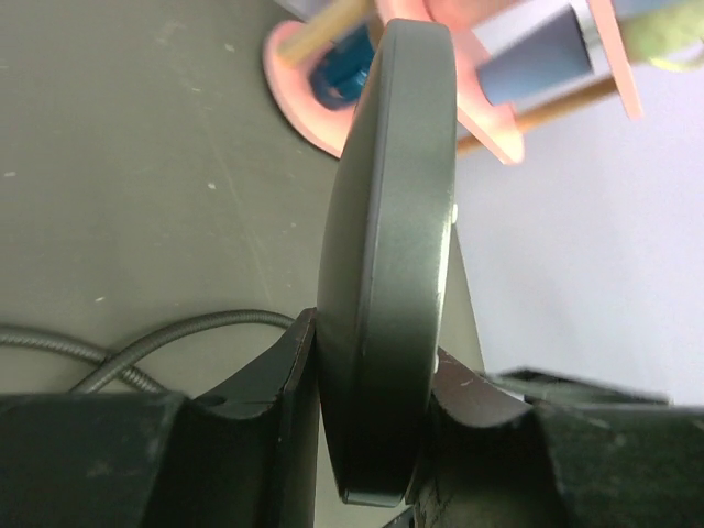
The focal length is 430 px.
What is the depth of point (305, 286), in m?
0.510
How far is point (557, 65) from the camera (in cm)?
53.4
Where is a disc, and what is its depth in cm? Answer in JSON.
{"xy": [389, 215], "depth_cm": 7.3}
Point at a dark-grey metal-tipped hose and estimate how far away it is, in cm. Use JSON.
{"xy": [145, 345], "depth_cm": 33.1}
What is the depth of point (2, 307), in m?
0.281
